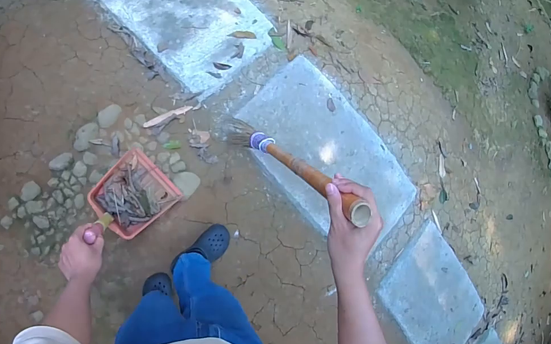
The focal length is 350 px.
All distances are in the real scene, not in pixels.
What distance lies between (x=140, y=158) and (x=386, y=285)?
49.88 inches

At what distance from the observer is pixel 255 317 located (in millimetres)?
1373

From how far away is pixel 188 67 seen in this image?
4.608 feet

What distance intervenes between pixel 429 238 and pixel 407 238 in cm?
15.3

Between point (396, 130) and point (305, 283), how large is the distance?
0.903 meters

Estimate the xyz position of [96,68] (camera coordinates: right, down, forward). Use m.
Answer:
(-0.740, -0.458, 1.301)

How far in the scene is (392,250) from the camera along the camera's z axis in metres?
1.617

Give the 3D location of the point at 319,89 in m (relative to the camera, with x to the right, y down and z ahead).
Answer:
(0.214, -0.378, 1.584)

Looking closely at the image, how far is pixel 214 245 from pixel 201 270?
0.153 metres

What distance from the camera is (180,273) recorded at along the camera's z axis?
1.116 meters

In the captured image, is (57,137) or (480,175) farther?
(480,175)

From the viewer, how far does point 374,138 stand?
1.649 meters

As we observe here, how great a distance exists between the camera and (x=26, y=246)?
111.1 cm

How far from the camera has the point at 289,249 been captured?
1.462 m

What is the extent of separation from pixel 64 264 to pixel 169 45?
1.125 metres

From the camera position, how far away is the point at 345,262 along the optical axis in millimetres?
448

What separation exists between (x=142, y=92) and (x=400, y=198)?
4.286ft

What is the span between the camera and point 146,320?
0.605 metres

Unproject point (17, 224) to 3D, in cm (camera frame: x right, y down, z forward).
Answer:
(-101.7, 21.0, 110.2)
